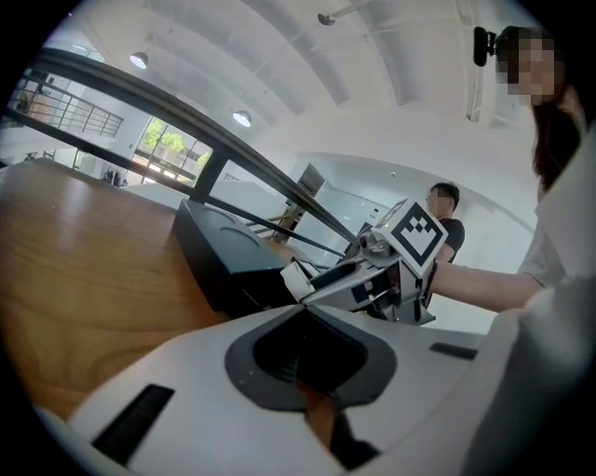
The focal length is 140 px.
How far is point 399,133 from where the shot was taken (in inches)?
60.22

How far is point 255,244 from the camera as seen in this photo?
273 mm

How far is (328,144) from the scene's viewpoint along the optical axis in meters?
2.351

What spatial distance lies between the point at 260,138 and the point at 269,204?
3994 millimetres

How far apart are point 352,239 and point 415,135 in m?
1.828

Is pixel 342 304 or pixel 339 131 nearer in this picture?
pixel 342 304

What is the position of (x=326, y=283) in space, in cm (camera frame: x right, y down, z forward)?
(4.0, 7.2, 21.4)

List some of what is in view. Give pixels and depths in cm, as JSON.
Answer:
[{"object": "container", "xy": [234, 256], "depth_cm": 18.0}]

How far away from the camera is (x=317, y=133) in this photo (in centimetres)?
265.2

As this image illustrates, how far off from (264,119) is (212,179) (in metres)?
5.529

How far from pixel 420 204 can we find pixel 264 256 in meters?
0.238

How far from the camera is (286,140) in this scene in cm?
337.4

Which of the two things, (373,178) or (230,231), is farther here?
(373,178)

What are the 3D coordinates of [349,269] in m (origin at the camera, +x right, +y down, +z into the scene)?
(0.075, 0.048, 0.207)

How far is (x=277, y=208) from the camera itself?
248.9 centimetres

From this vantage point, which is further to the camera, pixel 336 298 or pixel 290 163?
pixel 290 163

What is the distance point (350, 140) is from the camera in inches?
80.69

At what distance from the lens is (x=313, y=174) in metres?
4.124
